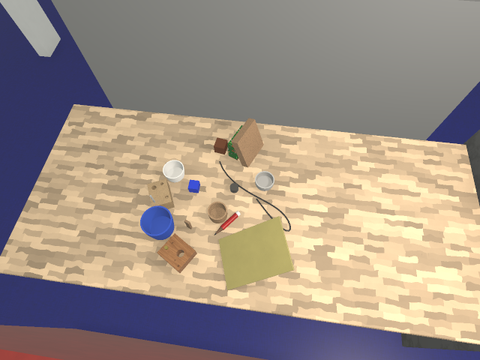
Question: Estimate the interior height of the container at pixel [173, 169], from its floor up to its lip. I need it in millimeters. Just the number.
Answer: 37

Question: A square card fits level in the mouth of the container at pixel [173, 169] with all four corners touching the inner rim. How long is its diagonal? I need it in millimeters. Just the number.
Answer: 67

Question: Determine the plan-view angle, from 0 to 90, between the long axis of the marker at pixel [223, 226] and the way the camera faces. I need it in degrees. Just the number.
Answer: 48

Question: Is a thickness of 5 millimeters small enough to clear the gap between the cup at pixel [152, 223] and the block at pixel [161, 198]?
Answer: Yep.

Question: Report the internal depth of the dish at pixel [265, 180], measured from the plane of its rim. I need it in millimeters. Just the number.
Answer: 24

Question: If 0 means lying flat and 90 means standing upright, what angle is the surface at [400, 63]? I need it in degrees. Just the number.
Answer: 90

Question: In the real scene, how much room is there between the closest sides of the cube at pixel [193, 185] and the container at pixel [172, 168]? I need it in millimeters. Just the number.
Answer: 33

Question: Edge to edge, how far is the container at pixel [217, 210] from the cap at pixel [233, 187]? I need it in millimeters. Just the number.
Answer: 61

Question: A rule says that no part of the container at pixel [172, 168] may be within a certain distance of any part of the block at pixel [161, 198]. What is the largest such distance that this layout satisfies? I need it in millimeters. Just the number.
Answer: 9

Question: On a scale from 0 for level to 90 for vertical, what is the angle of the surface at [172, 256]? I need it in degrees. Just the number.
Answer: 1

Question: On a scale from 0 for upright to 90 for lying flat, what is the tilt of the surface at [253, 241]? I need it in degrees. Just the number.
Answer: 59

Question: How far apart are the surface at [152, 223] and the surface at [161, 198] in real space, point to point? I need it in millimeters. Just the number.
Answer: 89

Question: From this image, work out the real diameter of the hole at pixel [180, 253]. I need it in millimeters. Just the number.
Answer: 23

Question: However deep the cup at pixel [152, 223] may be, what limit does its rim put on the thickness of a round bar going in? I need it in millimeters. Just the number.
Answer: 88

